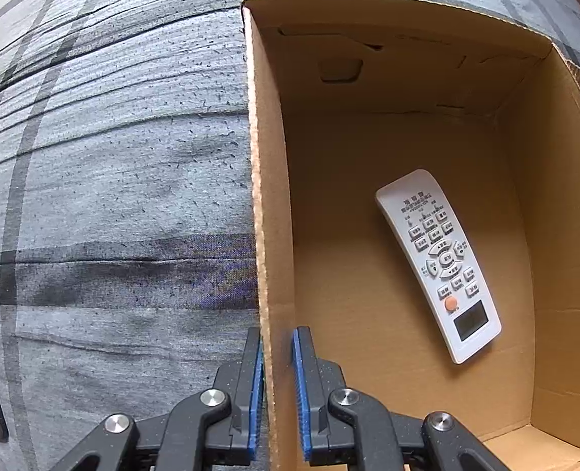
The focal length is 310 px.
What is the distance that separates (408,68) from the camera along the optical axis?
0.596ft

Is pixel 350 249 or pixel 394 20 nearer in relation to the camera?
pixel 394 20

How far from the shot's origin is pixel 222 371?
0.09m

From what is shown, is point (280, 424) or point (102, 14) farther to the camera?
point (102, 14)

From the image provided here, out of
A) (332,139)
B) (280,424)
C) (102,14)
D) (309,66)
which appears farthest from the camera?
(102,14)

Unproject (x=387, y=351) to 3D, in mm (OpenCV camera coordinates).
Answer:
(67, 78, 195)

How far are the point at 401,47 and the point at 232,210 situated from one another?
16.0 cm

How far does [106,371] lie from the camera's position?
0.631 ft

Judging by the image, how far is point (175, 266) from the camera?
0.688ft

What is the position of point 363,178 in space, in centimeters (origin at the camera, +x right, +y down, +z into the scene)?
(5.3, -4.1, 21.9)

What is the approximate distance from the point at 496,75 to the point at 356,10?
0.412 feet

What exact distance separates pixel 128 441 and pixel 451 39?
0.797 feet

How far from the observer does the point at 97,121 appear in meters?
0.24

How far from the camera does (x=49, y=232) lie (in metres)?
0.22

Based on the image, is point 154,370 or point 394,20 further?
point 154,370

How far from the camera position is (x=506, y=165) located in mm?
222

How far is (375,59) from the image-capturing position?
0.18m

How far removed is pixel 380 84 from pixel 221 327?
20.5 centimetres

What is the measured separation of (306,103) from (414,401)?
0.759 feet

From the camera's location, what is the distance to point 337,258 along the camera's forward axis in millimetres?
208

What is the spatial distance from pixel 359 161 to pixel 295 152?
4.7 cm

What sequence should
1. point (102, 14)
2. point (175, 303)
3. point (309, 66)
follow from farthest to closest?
point (102, 14) → point (175, 303) → point (309, 66)

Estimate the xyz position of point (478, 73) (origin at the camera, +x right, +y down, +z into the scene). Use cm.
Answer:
(14.0, -12.2, 17.7)
